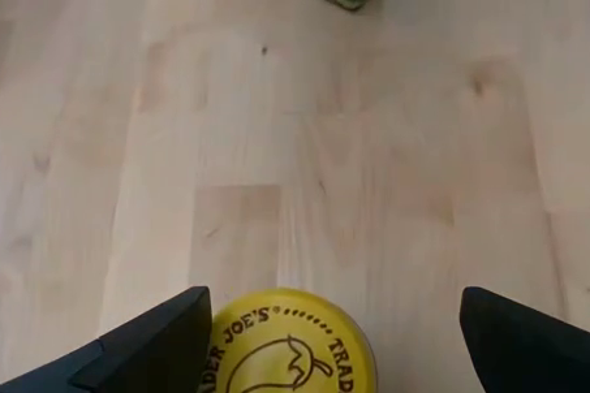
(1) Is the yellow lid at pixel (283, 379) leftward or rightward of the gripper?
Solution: Left.
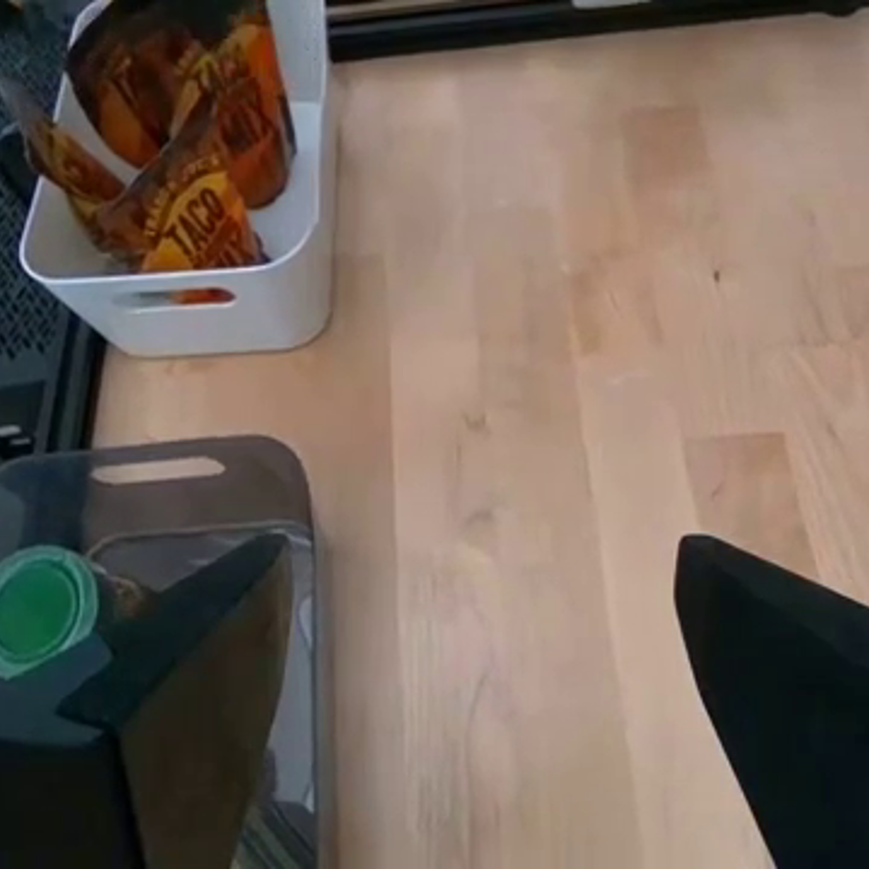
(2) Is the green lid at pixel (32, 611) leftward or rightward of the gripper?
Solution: Left.
